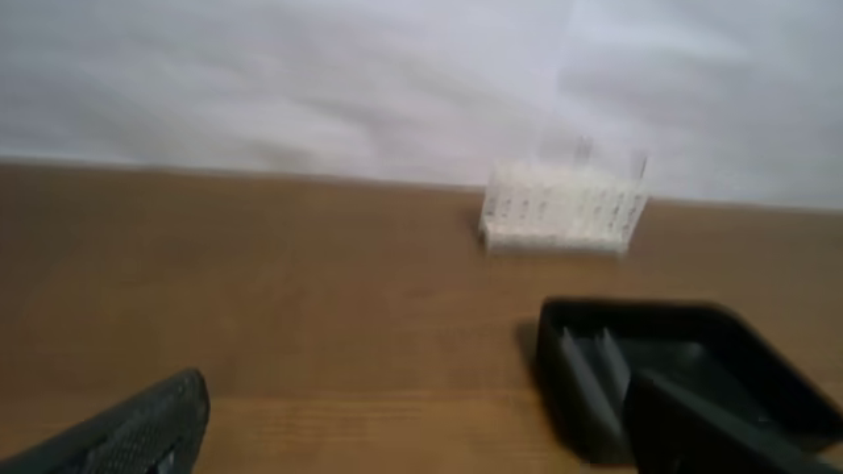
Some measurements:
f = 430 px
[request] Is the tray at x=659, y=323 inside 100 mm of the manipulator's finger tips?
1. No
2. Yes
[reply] 1
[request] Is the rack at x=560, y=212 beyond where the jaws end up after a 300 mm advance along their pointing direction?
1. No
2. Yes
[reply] 2
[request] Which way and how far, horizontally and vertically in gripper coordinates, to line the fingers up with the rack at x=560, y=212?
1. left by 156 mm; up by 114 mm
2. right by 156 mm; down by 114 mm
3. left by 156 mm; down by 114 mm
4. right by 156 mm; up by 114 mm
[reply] 2
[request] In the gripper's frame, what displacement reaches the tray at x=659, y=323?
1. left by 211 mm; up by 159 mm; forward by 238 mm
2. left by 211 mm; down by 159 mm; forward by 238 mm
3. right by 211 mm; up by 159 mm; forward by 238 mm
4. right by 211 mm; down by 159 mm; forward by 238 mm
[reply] 4
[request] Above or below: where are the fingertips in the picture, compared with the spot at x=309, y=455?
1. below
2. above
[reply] 2
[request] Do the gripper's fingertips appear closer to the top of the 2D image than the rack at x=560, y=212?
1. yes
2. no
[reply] 2
